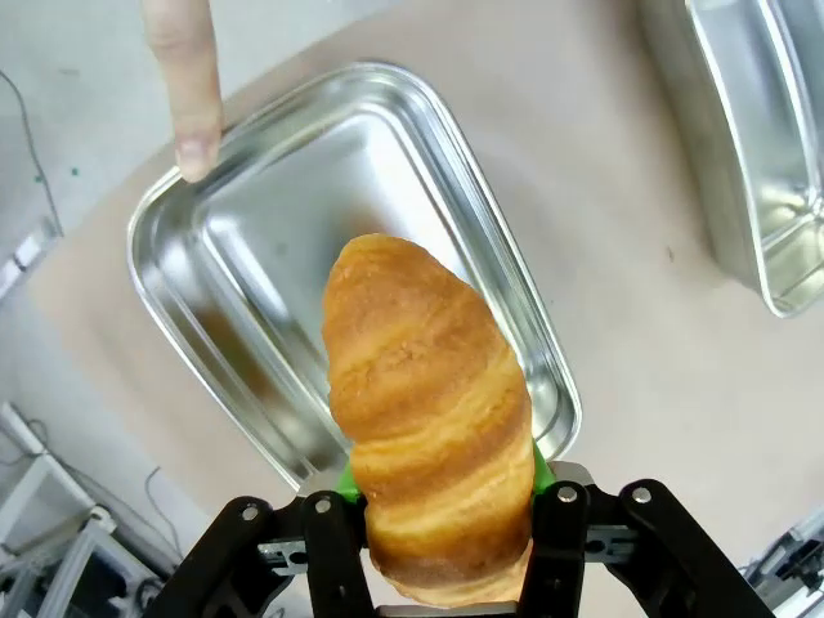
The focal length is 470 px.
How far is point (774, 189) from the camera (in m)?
0.216
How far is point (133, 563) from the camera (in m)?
1.296
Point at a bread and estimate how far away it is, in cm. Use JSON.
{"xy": [430, 398], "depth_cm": 10.0}
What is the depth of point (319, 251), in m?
0.208
